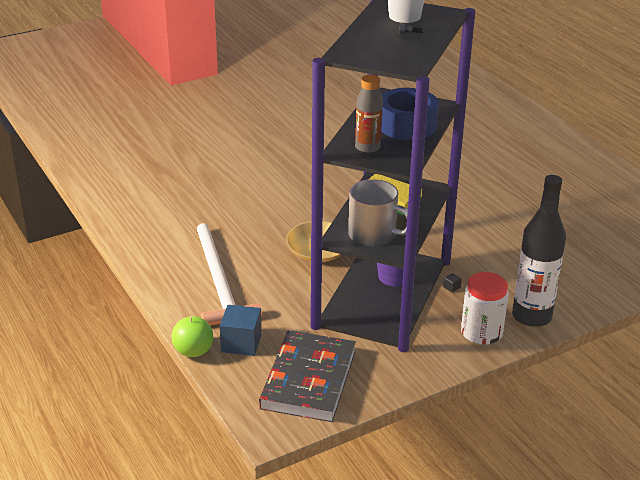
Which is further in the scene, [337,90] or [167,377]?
[167,377]

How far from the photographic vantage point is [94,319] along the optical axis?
322.3cm

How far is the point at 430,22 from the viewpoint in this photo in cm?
182.4

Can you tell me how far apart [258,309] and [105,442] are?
1.050 meters

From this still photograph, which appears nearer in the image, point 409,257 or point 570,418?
point 409,257

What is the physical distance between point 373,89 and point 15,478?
5.014ft

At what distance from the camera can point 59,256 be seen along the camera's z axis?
3484 millimetres

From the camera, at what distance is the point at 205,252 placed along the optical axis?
2170 mm

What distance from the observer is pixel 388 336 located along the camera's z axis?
1.977 meters

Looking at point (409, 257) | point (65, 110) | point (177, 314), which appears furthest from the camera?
point (65, 110)

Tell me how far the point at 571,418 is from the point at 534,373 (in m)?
0.192

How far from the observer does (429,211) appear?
1996 mm

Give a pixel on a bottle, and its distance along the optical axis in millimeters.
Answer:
[540, 260], 1931 millimeters

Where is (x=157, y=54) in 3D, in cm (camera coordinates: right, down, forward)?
(-42.9, -48.9, 283.8)

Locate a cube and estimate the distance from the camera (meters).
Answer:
(240, 330), 1.910 meters

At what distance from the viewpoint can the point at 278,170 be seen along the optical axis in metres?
2.467

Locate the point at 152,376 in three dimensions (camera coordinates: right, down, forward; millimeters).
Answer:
(-470, 383, 3020)

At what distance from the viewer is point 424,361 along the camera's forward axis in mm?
1933

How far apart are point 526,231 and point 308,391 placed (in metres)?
0.488
